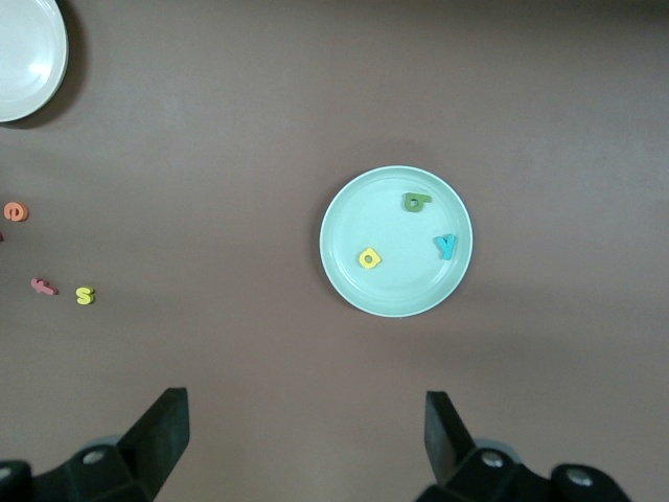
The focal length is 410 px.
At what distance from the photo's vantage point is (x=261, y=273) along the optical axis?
1.839 ft

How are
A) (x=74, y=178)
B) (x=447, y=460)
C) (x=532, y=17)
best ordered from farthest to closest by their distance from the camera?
(x=74, y=178) > (x=532, y=17) > (x=447, y=460)

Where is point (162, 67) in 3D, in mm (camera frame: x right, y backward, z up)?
(-225, -517, 239)

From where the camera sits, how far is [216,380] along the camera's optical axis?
0.59 meters

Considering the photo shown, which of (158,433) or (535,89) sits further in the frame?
(535,89)

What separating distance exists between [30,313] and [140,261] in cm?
18.3

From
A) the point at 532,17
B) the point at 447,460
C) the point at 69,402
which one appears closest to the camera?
the point at 447,460

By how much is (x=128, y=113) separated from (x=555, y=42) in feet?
1.83

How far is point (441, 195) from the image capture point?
0.52 metres

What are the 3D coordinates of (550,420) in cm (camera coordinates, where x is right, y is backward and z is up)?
(31.3, -58.9, -24.7)

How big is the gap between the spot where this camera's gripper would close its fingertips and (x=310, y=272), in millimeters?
398

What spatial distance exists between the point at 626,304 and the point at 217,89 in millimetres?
628

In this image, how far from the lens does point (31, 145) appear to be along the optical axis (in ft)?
1.76

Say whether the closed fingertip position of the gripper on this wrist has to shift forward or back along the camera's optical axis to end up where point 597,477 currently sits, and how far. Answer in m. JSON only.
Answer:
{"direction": "back", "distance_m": 0.069}

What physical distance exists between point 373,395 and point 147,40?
0.57m

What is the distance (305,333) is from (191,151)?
0.958 ft

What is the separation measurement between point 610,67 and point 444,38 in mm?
216

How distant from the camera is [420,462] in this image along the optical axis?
60.4 centimetres

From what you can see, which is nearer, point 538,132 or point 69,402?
point 538,132

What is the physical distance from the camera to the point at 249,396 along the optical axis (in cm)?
59.1

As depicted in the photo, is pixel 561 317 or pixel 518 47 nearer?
pixel 518 47

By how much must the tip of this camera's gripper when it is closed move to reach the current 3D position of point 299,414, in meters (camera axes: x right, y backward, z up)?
(-0.045, -0.431, -0.179)

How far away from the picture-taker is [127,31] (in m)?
0.51

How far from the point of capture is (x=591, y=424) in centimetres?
58.9

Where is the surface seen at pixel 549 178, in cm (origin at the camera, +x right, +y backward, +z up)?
(28.1, -53.3, 9.9)

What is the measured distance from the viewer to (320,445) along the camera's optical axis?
0.60 meters

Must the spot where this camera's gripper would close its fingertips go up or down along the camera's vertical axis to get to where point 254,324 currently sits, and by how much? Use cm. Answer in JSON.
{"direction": "down", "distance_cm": 4.2}
